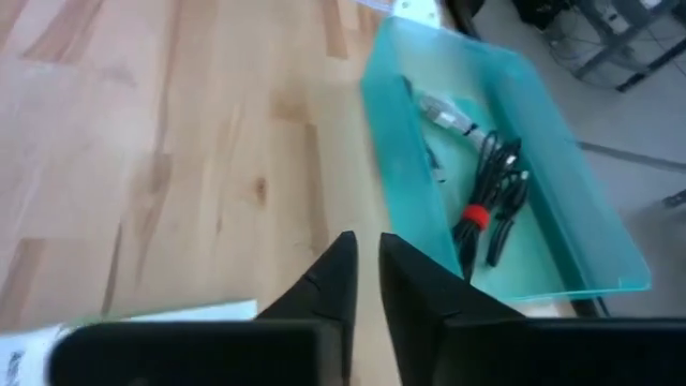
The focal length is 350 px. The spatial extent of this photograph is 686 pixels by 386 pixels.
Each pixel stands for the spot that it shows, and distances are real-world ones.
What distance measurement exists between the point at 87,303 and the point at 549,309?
1.095 feet

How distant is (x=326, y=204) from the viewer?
267 mm

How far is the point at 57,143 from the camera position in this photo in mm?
214

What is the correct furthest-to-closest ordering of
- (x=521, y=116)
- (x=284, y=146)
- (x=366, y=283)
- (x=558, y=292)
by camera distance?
1. (x=521, y=116)
2. (x=558, y=292)
3. (x=284, y=146)
4. (x=366, y=283)

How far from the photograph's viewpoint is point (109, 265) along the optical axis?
19.2 cm

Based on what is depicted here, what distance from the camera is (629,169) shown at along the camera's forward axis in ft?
7.797

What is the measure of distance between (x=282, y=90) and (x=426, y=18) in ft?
0.670

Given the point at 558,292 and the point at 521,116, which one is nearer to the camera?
the point at 558,292

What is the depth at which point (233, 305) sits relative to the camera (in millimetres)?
197

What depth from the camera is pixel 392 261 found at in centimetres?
8.8

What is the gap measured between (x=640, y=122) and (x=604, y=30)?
2.666ft

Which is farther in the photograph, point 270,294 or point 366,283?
point 366,283

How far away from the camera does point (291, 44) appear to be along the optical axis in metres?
0.343

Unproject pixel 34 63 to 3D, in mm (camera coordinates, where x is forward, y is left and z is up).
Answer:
(233, 208, 87)

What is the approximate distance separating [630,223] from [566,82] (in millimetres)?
1213

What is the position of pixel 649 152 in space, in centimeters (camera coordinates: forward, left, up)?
(261.4, -232.0, 30.0)

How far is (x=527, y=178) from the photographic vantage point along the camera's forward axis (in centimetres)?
34.3
